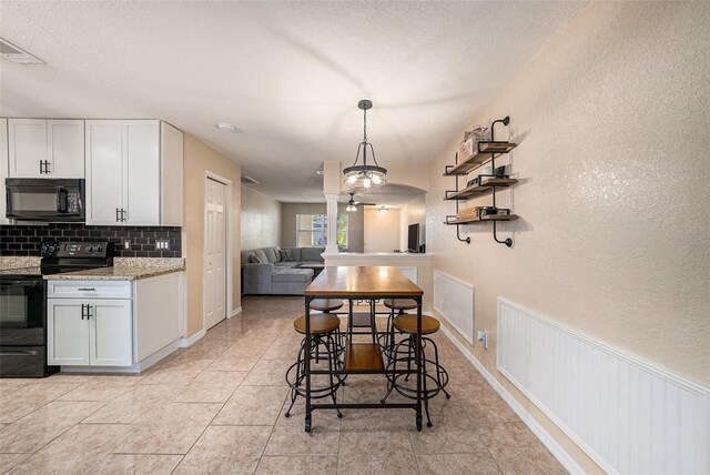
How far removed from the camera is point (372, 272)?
114 inches

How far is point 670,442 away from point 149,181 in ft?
13.5

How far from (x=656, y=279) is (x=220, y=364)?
3324 mm

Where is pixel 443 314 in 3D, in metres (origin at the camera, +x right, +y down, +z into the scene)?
(1.22, 1.07, 3.86)

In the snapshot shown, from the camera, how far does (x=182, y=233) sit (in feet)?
10.7

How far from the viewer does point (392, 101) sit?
2432 millimetres

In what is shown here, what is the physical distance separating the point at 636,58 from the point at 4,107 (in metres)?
4.80

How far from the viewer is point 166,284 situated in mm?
3020

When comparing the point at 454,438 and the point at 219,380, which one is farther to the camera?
the point at 219,380

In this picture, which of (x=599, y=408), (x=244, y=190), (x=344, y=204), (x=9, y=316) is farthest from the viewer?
(x=344, y=204)

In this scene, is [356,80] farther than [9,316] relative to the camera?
No

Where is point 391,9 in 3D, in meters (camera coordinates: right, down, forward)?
(0.19, -1.20, 1.46)

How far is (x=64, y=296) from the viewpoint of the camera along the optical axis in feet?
8.36

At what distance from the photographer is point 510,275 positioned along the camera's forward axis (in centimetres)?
214

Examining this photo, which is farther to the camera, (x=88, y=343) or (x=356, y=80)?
(x=88, y=343)

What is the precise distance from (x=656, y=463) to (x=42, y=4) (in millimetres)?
3588

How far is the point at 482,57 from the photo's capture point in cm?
184

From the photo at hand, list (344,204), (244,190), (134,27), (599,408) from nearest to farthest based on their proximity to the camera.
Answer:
(599,408), (134,27), (244,190), (344,204)

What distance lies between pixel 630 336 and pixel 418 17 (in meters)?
1.87

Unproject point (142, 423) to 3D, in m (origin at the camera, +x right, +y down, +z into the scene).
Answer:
(-1.50, 1.31, 1.96)

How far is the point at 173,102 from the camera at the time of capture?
2516mm

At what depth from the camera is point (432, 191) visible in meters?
4.36

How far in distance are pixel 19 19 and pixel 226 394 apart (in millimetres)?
2766
